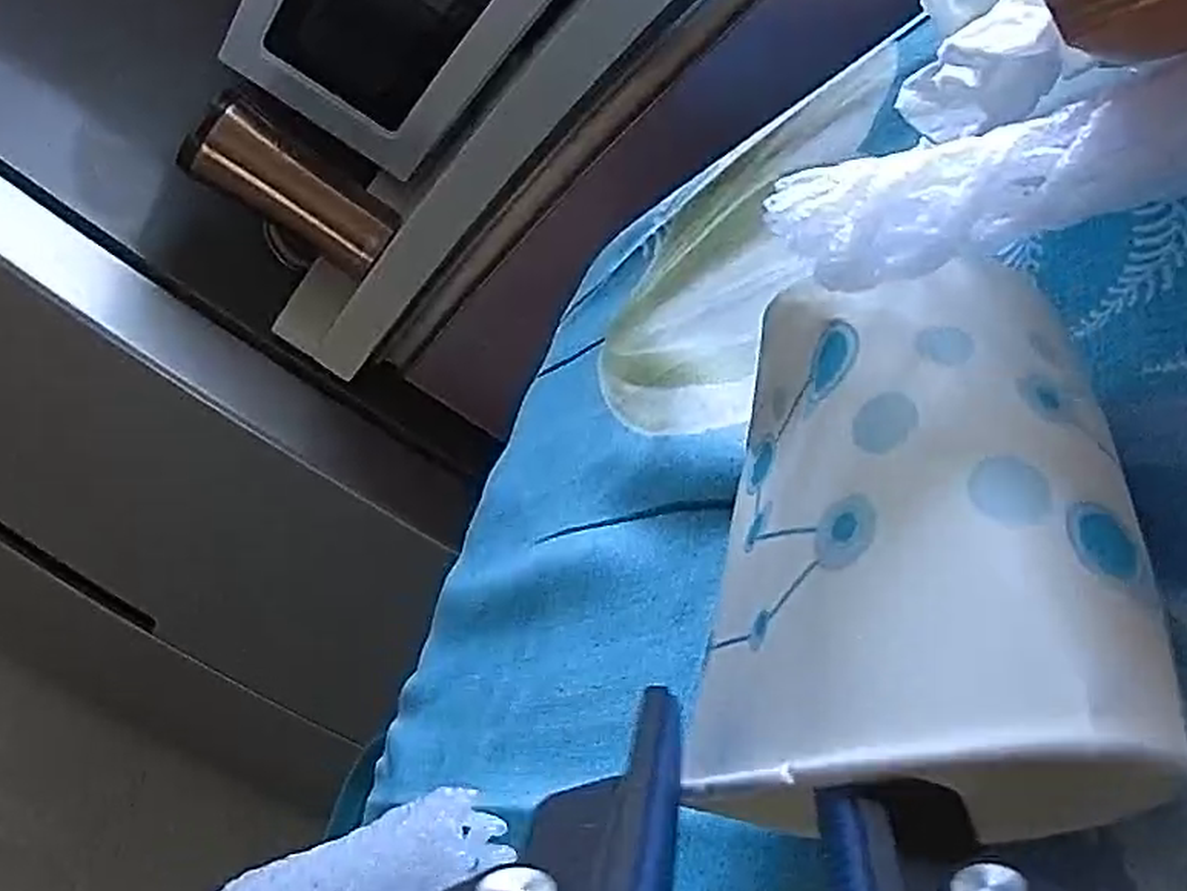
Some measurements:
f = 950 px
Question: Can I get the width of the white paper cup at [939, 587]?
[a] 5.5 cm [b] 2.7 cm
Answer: a

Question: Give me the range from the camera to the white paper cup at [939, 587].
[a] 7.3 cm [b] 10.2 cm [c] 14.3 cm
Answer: b

